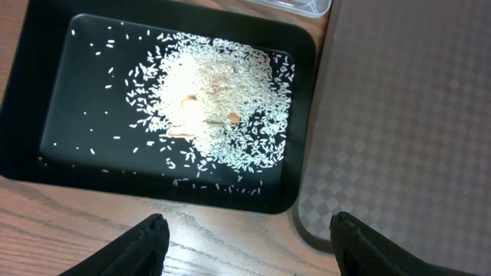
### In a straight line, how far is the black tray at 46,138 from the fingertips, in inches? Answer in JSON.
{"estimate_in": 10.1}

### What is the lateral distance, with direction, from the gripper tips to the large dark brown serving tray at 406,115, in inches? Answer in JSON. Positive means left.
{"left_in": -7.4}

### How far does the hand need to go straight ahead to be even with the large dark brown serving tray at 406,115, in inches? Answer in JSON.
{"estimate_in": 8.1}

